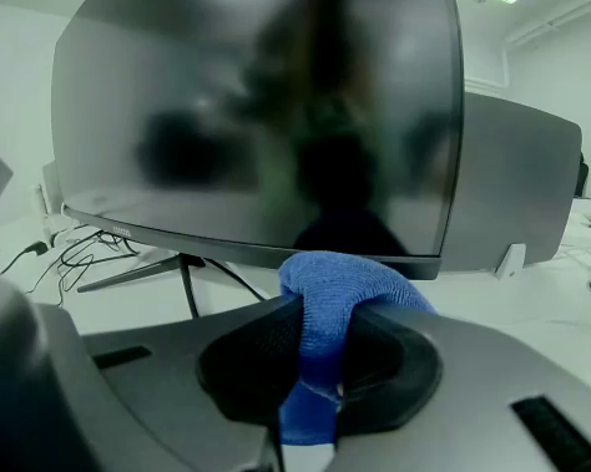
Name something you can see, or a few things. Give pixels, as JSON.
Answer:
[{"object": "monitor", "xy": [269, 74]}]

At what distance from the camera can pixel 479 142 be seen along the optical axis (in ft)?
0.438

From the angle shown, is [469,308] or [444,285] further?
[444,285]

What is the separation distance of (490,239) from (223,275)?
379 millimetres

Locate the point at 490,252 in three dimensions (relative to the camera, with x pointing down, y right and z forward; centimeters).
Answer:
(3.6, 26.9, 18.6)

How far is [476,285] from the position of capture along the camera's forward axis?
0.190 meters

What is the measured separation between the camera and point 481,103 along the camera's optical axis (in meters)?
0.114

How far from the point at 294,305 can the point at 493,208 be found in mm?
260

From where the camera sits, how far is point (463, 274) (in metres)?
0.215

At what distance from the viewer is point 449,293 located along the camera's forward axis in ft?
0.637

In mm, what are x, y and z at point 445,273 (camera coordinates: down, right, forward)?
(63, 213, 224)

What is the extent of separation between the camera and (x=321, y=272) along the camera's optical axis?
99 millimetres

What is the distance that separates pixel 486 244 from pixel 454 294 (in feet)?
0.279

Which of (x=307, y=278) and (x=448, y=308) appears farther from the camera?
(x=448, y=308)

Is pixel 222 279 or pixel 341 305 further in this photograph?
pixel 222 279

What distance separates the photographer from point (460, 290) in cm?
19.2

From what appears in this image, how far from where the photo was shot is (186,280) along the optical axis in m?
0.240

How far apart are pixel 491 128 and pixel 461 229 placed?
130 mm
